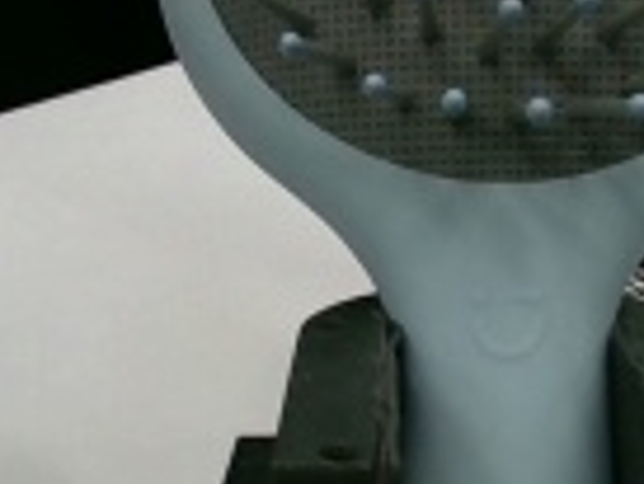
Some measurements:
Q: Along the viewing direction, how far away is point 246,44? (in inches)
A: 3.7 in
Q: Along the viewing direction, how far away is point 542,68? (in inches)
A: 3.5 in
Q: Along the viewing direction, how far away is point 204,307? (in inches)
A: 15.0 in
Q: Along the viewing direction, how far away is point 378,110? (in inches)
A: 3.6 in
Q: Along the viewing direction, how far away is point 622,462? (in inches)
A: 3.4 in
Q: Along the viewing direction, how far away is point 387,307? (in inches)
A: 3.7 in
